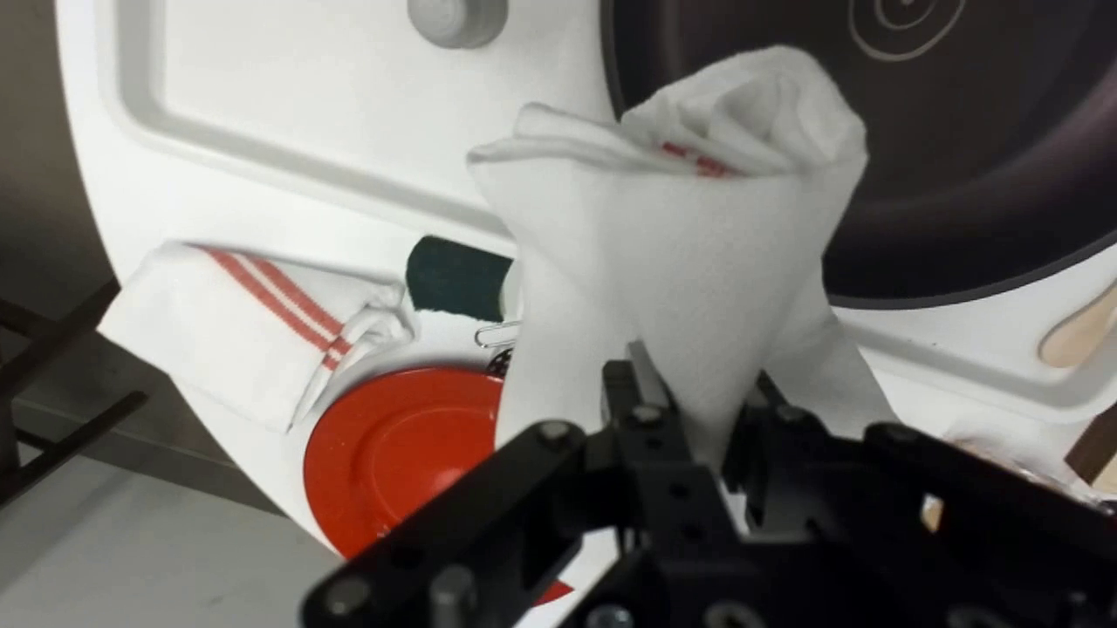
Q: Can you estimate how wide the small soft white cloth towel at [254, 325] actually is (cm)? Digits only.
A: 10.9
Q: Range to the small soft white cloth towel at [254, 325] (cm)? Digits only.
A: 42.2
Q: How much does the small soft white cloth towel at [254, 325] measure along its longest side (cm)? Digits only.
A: 17.7
